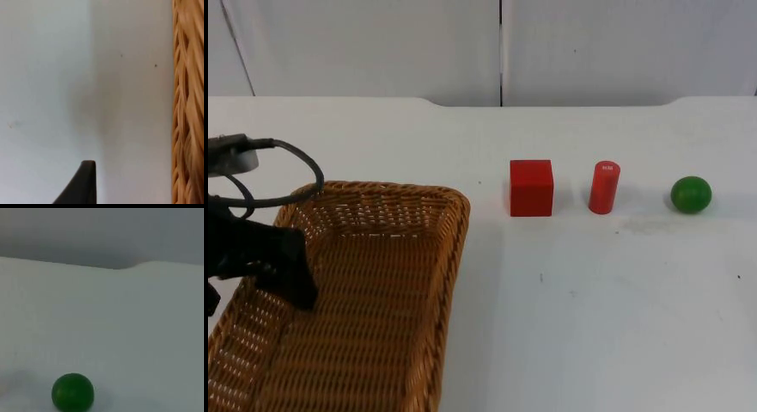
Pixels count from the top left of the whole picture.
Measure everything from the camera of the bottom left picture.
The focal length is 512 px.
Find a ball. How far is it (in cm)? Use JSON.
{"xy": [72, 394], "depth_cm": 52.4}
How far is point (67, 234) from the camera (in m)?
0.717
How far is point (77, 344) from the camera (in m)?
0.617
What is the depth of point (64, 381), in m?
0.527
